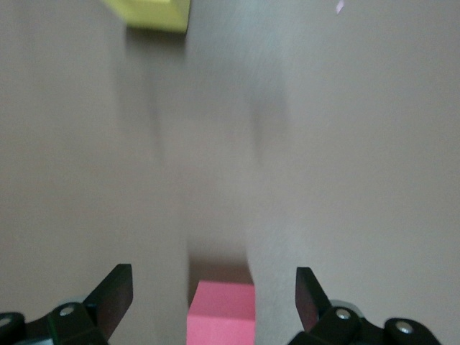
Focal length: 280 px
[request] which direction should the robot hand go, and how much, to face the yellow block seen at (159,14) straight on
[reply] 5.2 cm to the left / 19.1 cm up.
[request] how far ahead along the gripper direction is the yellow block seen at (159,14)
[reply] 8.7 cm.
